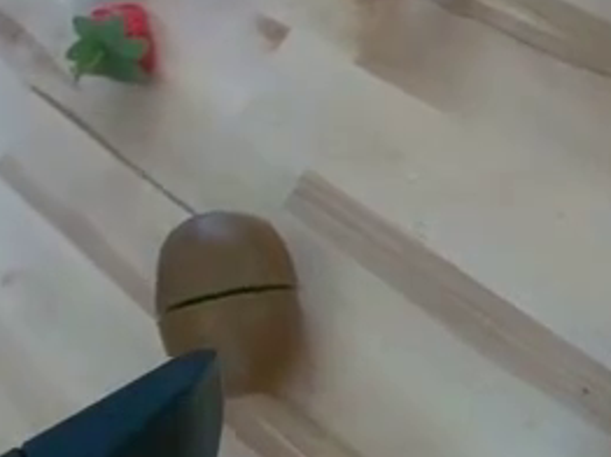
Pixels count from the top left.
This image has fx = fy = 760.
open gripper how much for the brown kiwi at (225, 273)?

It's about 0.047 m across.

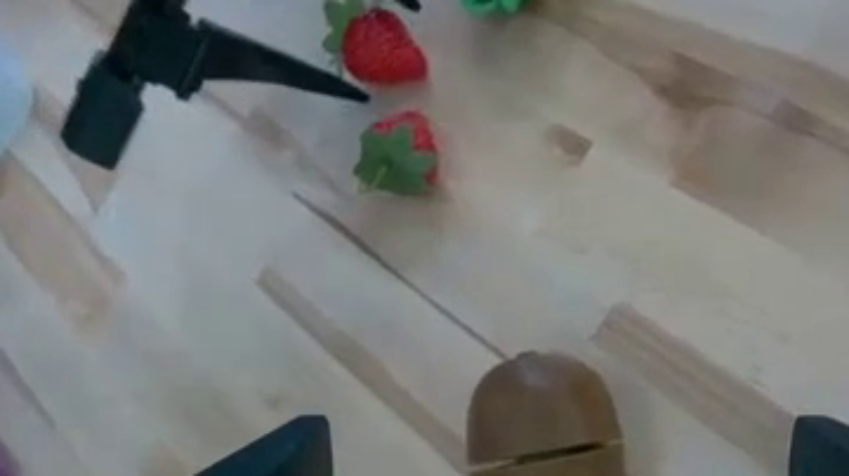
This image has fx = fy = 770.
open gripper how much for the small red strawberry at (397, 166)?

It's about 0.030 m across.

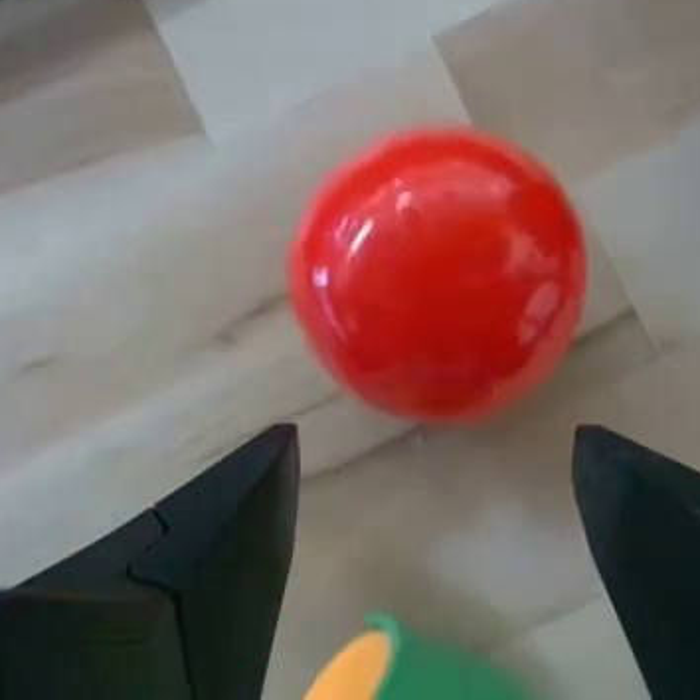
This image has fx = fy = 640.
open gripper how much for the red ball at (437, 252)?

It's about 0.053 m across.

